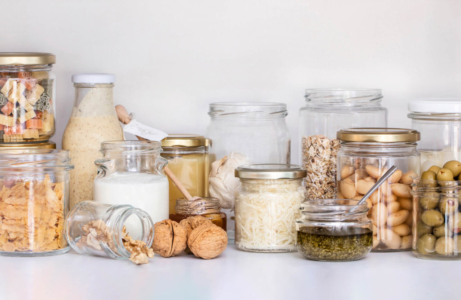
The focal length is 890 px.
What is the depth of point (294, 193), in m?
0.90
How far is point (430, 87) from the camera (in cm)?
108.0
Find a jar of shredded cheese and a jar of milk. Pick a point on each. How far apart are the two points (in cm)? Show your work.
Jar of shredded cheese: at (268, 206), depth ~ 88.5 cm
Jar of milk: at (133, 176), depth ~ 92.7 cm
Offset across the image ~ 14.2 cm
Depth offset = 92.7 - 88.5 = 4.2 cm
Total distance = sqrt(offset across the image**2 + depth offset**2) = sqrt(14.2**2 + 4.2**2) = 14.8 cm
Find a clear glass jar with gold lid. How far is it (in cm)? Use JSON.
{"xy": [369, 168], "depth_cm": 90.1}
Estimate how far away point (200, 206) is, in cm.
92.7
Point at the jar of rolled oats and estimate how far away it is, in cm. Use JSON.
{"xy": [326, 127], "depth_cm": 99.4}
